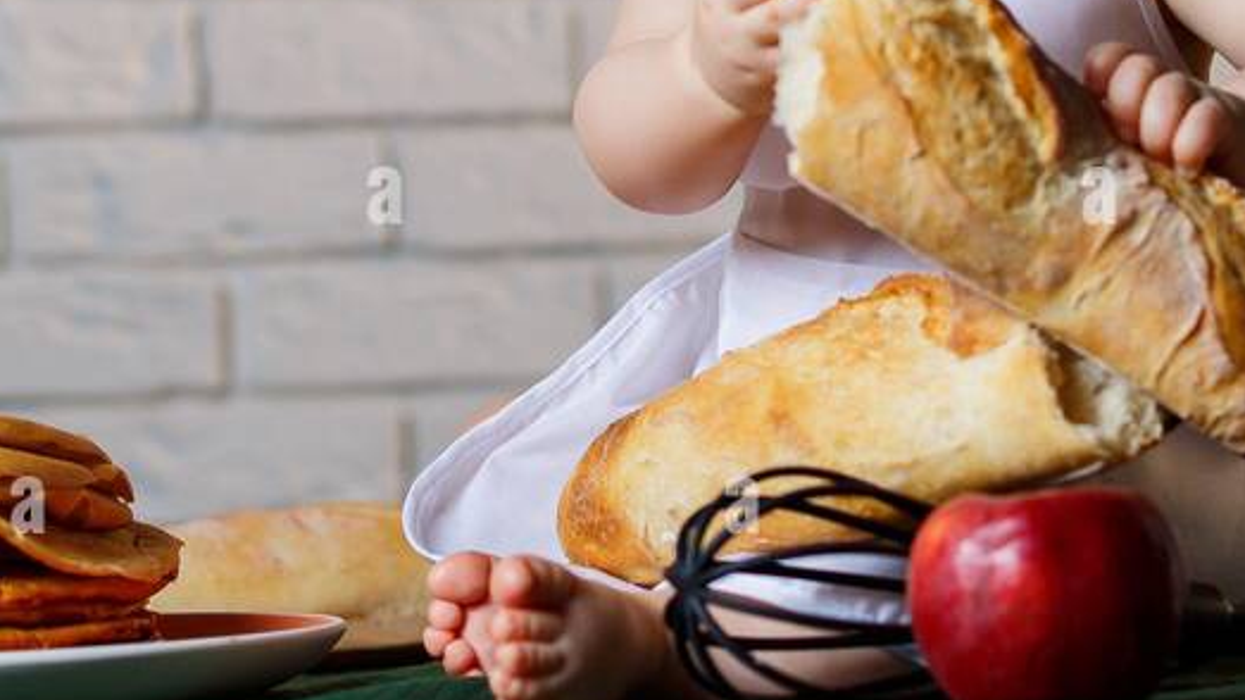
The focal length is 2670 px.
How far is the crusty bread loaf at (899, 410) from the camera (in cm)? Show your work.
Endpoints: (560, 551), (1148, 398)
Real size: about 20.7 cm
Apparent size = sqrt((1148 - 560)^2 + (551 - 398)^2) = 608 px
Depth = focal length * real size / apparent size = 2670 * 20.7 / 608 = 90.9 cm
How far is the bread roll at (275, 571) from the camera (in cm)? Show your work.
Endpoints: (156, 600), (427, 600)
Real size: about 13.7 cm
Apparent size = 427 - 156 = 271 px
Depth = focal length * real size / apparent size = 2670 * 13.7 / 271 = 135.0 cm
